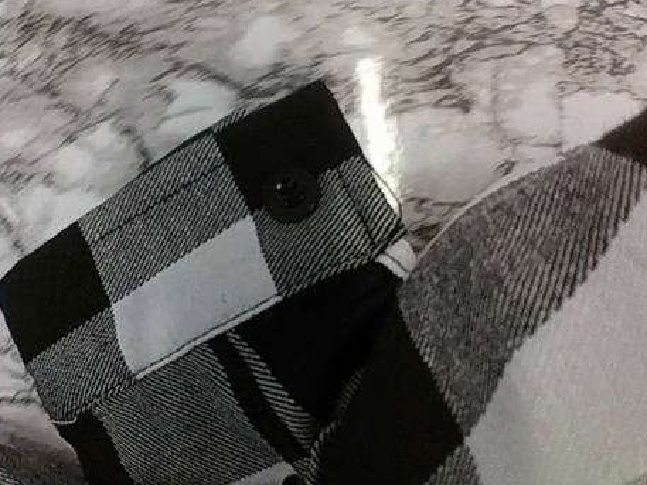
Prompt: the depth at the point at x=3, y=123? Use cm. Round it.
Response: 11

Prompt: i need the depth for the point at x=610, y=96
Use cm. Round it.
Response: 11

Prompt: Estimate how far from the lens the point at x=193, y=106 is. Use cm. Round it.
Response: 11

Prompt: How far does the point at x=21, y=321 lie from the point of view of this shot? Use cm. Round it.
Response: 11

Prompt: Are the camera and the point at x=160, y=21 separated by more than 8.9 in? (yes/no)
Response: no

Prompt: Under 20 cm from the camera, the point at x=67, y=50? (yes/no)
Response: yes

